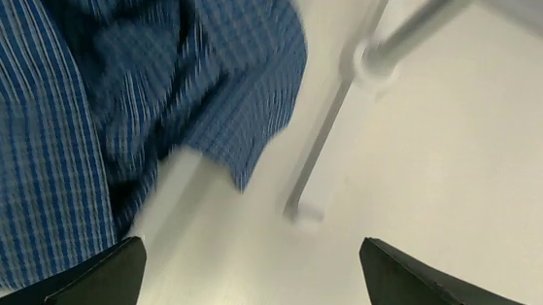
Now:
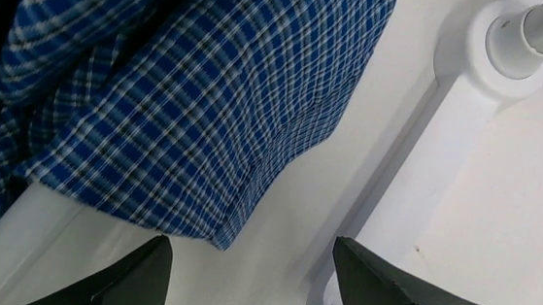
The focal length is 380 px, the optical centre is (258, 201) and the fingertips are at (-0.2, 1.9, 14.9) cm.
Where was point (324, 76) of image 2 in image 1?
[280, 98]
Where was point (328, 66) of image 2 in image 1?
[282, 91]
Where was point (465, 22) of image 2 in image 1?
[351, 51]
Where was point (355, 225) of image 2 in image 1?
[308, 173]
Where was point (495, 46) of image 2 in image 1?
[367, 63]
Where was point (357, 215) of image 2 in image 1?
[308, 167]
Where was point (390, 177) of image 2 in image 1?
[323, 144]
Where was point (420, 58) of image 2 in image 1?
[331, 72]
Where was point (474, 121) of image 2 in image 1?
[363, 107]
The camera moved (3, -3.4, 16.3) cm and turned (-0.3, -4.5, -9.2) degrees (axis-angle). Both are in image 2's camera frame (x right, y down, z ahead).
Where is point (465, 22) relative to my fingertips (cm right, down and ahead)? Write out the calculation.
In image 1: (351, 51)
Lens distortion: small
Corrected for the turn = (351, 51) rotated by (0.3, 4.5, 9.2) degrees = (407, 65)
Parallax in x = 407 − 465 = -58 px
Pixels from centre = 407 − 258 = 149 px
Depth = (focal length × move right − pixels from centre × move ahead) / parallax = (380 × 3 − 149 × 16.3) / (-58) = (1140 − 2428.7) / (-58) = -1288.7 / (-58) = 22.2 cm
Right of the camera ≈ 12.3 cm
Down from the camera ≈ -10.6 cm
From the fingertips = (right, down, depth) − fingertips = (12.3, -10.6, 22.2) − (-0.2, 1.9, 14.9) = (12.5, -12.5, 7.3) cm
Between the fingers? no
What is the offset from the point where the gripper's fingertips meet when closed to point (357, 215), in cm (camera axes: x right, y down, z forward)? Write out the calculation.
In image 1: (308, 167)
Lens distortion: small
Corrected for the turn = (308, 167) rotated by (0.3, 4.5, 9.2) degrees = (344, 175)
Parallax in y = 175 − 215 = -40 px
Pixels from centre = 175 − 201 = -26 px
Depth = (focal length × move down − pixels from centre × move ahead) / parallax = (380 × (-3.4) − (-26) × 16.3) / (-40) = (-1292 − (-423.8)) / (-40) = -868.2 / (-40) = 21.7 cm
Right of the camera = (x − centre x) × depth / focal length = (357 − 258) × 21.7 / 380 = 5.7 cm
Down from the camera = (y − centre y) × depth / focal length = (215 − 201) × 21.7 / 380 = 0.8 cm
From the fingertips = (right, down, depth) − fingertips = (5.7, 0.8, 21.7) − (-0.2, 1.9, 14.9) = (5.9, -1.1, 6.8) cm
Between the fingers? no
